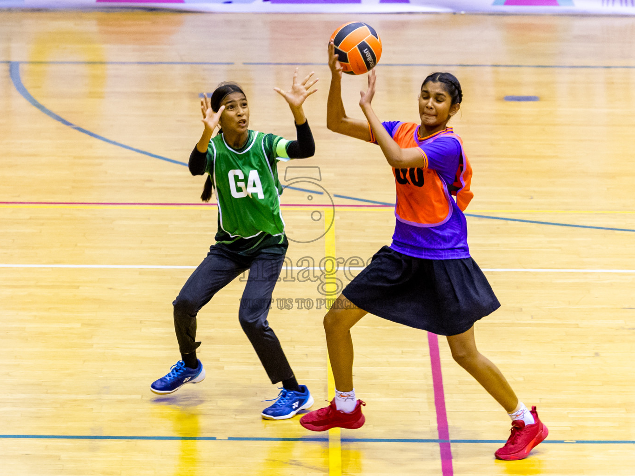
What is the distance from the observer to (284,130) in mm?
16467

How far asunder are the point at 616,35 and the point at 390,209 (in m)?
10.5

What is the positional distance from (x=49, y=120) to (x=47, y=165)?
7.06 ft

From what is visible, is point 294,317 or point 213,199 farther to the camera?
point 213,199

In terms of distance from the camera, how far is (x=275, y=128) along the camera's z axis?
1655 centimetres

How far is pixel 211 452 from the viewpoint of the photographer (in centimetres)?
799

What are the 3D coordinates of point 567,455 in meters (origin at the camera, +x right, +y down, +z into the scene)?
(1.34, 1.17, 7.91)

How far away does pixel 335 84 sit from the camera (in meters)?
7.22

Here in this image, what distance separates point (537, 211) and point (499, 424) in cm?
514

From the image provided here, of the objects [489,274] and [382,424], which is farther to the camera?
[489,274]

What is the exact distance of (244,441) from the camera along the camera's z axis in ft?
26.8

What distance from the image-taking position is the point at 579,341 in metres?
9.85

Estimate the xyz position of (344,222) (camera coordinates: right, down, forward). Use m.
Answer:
(0.24, -0.14, 13.00)

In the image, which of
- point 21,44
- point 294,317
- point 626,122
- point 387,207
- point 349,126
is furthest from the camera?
point 21,44

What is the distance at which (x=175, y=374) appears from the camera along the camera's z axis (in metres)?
8.82

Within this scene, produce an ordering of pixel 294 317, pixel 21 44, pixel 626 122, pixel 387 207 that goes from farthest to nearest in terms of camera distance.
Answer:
pixel 21 44, pixel 626 122, pixel 387 207, pixel 294 317

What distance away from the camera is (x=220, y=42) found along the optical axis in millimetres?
22041

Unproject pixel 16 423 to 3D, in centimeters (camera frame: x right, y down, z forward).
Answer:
(-172, 106, 838)

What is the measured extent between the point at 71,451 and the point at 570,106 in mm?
11206

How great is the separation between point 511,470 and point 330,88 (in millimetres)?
2213

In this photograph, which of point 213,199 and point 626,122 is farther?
point 626,122

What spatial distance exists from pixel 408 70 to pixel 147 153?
224 inches

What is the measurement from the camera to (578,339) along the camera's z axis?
32.5 feet
